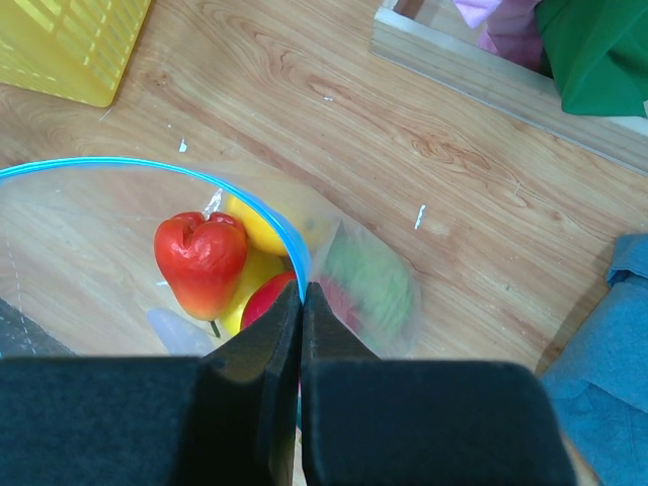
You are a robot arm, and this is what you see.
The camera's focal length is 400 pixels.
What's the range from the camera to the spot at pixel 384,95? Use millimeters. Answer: 412 mm
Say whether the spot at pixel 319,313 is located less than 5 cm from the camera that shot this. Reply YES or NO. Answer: NO
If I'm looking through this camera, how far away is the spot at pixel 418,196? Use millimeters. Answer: 393 mm
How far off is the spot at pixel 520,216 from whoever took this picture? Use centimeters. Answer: 38.7 cm
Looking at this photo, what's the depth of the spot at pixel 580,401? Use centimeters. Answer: 33.6 cm
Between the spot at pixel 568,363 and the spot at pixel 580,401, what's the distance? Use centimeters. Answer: 3.7 cm
